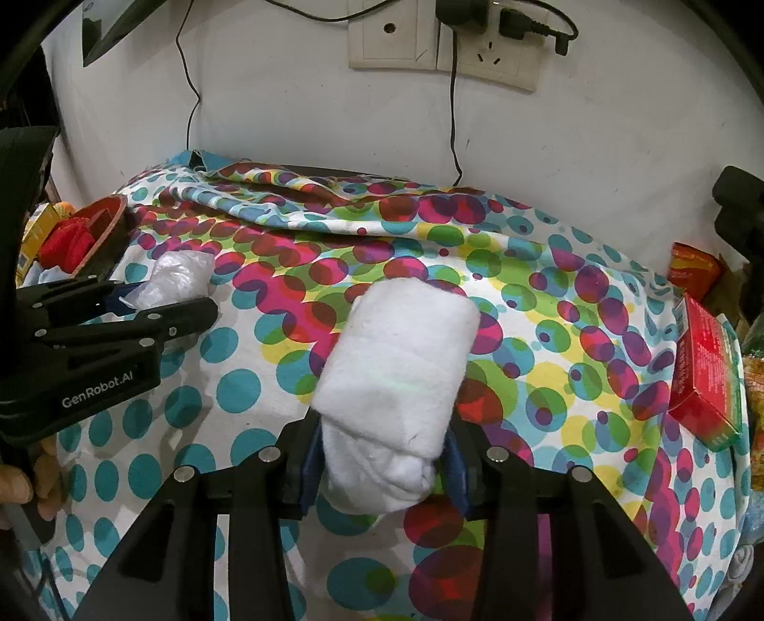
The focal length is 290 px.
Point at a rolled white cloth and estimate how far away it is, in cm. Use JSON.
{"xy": [396, 377], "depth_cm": 8.3}
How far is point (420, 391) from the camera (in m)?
0.083
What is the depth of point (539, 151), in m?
0.199
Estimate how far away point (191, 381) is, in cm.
13.4
